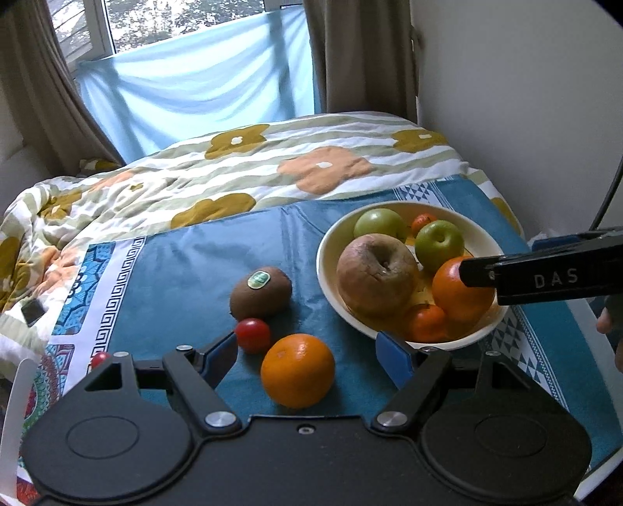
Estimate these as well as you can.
Between the orange seen at x=298, y=370 and the cream bowl seen at x=331, y=238, the one that lies farther from the camera is the cream bowl.
The kiwi seen at x=261, y=292 sits 26.6 centimeters from the camera.
Measured point to point, pixel x=386, y=230 and the orange seen at x=298, y=370 are 16.6 centimeters apart.
From the flowered duvet seen at x=234, y=171 to the brown wrinkled apple seen at x=376, y=271 it is 83.6 centimeters.
The camera sees the flowered duvet seen at x=234, y=171 at a depth of 92.8 centimeters.
